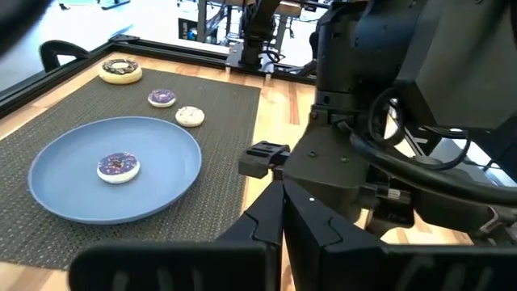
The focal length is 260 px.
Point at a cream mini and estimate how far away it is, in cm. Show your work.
Location: (190, 115)
Edge pixels: (175, 116), (204, 116)
Span in the image = 204 - 175 = 29 px
Physical span: about 5.4 cm
Depth = focal length * physical span / span in the image = 260 * 5.4 / 29 = 48.4 cm
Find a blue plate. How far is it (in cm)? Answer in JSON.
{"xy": [73, 190], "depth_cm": 32.9}
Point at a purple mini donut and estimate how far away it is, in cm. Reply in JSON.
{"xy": [118, 166], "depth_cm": 35.6}
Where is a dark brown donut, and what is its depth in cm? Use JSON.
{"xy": [122, 71], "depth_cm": 59.0}
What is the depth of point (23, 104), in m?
0.470
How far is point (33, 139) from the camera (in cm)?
40.5
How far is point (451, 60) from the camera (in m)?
0.126
